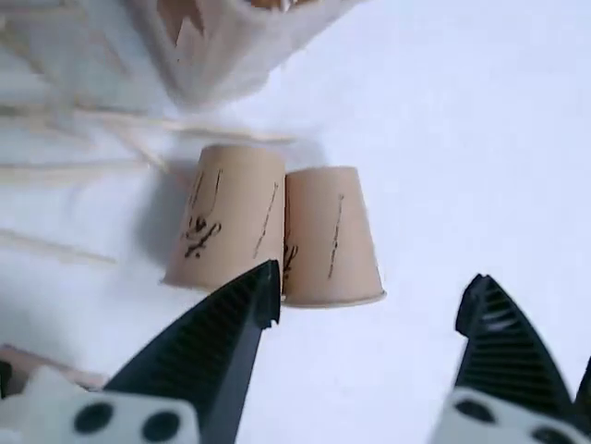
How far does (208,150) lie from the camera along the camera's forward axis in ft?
0.81

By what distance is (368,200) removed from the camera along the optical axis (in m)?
0.34

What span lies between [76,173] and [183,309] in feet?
0.35

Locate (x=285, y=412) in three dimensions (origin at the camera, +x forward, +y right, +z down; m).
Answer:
(0.311, -0.013, 0.141)

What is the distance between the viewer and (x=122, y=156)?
262 mm

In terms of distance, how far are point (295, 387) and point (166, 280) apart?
14.5cm

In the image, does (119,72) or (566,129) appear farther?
(566,129)

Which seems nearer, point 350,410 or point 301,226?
point 301,226

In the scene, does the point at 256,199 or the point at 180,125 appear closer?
the point at 256,199

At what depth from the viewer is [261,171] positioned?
238mm

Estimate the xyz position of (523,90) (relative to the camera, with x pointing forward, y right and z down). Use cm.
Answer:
(39.9, 20.9, -12.6)

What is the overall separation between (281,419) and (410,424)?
12.1 cm

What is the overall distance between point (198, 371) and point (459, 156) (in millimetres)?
337

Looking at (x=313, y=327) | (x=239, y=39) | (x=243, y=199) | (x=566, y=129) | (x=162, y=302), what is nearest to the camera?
(x=239, y=39)

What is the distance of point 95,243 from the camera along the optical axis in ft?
0.84

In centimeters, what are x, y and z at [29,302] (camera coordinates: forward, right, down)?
(24.2, -16.0, 4.6)

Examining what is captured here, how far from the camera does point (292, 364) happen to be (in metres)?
0.31

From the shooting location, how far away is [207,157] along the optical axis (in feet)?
0.80

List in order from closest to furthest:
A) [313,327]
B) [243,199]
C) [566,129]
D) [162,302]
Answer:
[243,199] → [162,302] → [313,327] → [566,129]

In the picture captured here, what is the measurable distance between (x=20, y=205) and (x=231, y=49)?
0.16m

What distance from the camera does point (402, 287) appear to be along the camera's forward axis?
1.154ft

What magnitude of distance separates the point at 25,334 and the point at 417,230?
0.29 meters

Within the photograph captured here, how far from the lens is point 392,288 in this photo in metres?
0.35
